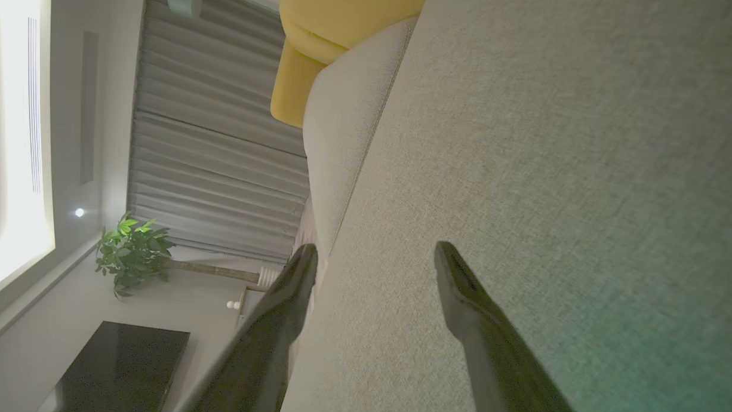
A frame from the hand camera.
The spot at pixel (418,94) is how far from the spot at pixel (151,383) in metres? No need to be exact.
about 2.9 m
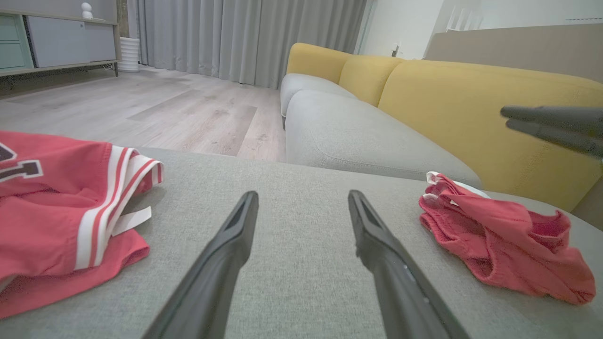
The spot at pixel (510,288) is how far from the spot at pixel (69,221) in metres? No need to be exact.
about 0.4 m
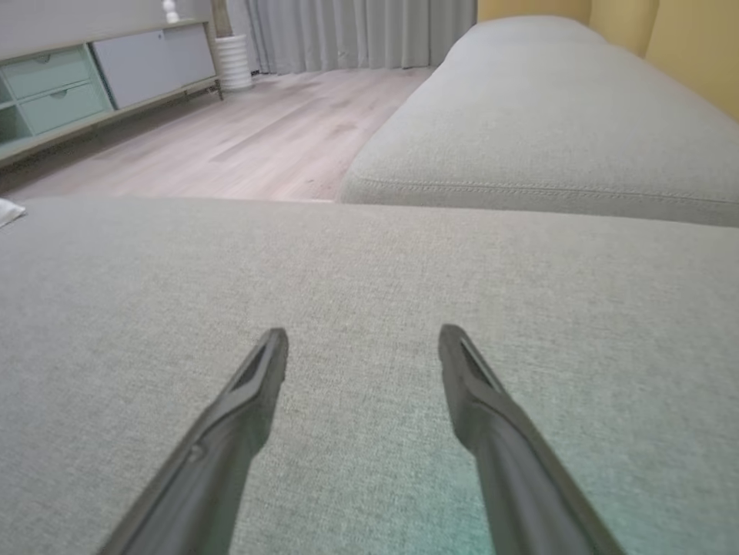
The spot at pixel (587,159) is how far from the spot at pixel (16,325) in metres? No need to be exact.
about 0.5 m
